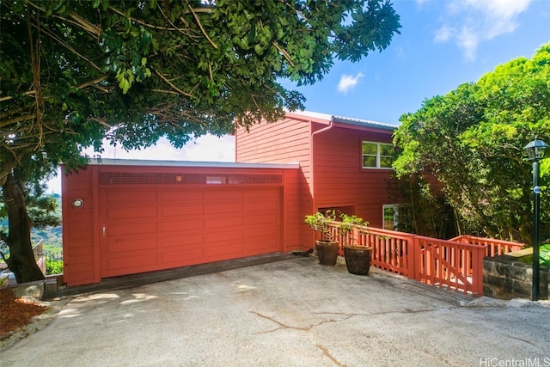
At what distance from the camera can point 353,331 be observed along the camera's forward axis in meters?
3.08

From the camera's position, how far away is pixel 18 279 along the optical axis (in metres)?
5.34

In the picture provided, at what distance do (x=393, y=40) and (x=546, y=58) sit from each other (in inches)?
229

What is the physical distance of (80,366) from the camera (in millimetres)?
2496

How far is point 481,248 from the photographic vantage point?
4.39m

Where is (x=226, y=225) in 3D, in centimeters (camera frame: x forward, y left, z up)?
(689, 132, -114)

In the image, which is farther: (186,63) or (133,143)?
(133,143)

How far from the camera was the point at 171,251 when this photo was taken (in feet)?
20.3

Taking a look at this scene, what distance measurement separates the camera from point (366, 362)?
245cm

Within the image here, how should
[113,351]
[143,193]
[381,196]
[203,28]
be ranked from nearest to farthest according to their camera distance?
[203,28] → [113,351] → [143,193] → [381,196]

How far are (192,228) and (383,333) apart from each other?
487 cm

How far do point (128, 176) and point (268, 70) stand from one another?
417cm

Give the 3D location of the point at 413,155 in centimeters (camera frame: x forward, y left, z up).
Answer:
(625, -341, 70)

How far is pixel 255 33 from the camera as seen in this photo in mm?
2256

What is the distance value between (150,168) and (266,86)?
10.8 feet

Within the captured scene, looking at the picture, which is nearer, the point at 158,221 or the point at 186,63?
the point at 186,63

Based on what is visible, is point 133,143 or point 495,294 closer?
point 495,294

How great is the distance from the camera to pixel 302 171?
773cm

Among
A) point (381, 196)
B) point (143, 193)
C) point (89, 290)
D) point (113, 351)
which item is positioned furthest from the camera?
point (381, 196)

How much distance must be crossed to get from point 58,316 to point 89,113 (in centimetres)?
316

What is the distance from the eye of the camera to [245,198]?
7176 millimetres

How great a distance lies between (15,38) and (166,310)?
13.0ft

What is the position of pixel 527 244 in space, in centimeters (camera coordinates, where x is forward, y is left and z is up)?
(547, -542, -131)
